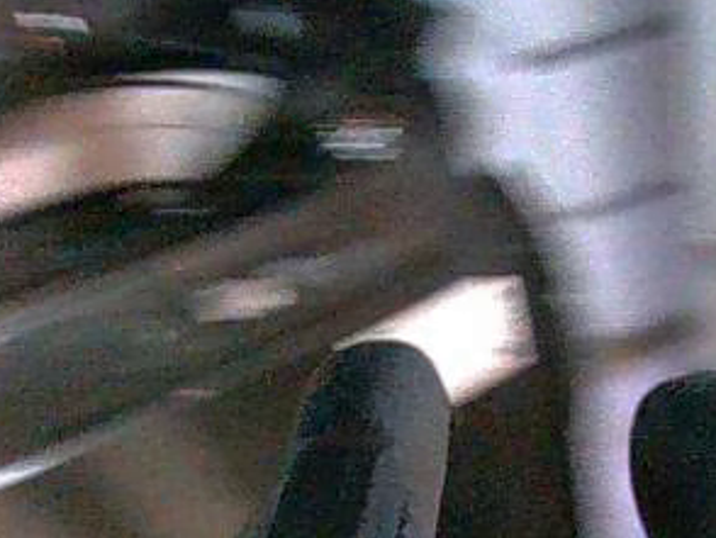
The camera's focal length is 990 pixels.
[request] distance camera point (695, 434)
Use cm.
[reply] 8.4 centimetres.
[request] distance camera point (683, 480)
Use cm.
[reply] 8.3 centimetres.
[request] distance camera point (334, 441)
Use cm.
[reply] 7.7 centimetres.
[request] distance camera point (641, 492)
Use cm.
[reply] 9.7 centimetres.
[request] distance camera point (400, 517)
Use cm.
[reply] 6.9 centimetres.
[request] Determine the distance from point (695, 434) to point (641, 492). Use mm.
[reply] 15 millimetres.
